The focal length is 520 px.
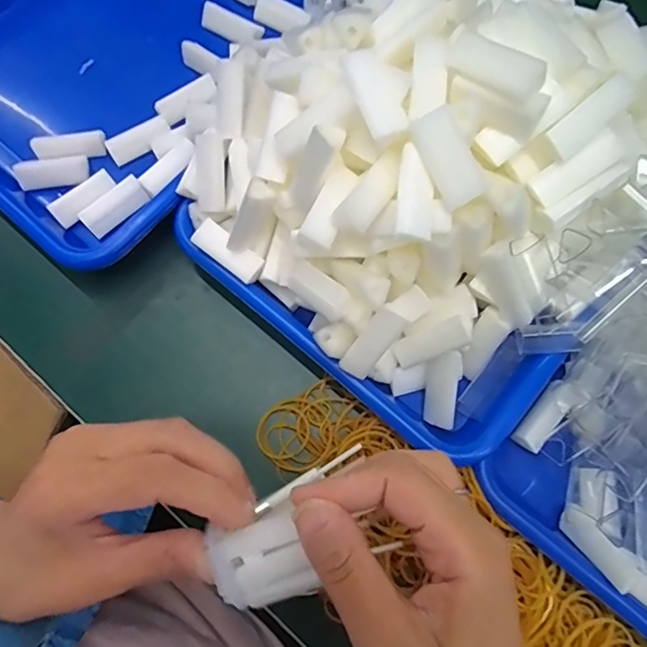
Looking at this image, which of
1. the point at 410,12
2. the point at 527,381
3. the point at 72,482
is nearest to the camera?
the point at 72,482

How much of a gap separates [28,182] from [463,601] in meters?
0.362

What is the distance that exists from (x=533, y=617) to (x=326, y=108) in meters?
0.286

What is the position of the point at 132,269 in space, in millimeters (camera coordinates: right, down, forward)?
(-129, -36, 350)

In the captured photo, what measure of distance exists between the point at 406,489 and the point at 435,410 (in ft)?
0.433

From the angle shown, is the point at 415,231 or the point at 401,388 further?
the point at 401,388

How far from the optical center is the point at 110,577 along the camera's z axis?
21.0 centimetres

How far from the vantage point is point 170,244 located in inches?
13.89

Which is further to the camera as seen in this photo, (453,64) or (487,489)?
(487,489)

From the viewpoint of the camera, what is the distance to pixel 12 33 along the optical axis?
415 millimetres

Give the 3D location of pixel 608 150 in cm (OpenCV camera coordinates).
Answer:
(14.4, -8.7, 26.2)

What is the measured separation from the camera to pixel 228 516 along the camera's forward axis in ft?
0.674

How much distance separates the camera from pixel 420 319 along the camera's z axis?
304mm

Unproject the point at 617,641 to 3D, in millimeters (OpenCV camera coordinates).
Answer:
(159, 173, 281)

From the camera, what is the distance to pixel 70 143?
0.356m

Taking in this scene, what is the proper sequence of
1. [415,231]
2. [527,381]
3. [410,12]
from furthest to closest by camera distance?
1. [527,381]
2. [410,12]
3. [415,231]

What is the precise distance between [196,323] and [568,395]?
23.8cm

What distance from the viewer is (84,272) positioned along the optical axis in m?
0.337

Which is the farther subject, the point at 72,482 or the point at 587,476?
the point at 587,476

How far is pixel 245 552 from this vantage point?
202 mm

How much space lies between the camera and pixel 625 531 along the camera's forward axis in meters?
0.279

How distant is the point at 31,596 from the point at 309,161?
0.228 meters

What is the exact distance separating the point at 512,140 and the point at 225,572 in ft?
0.785
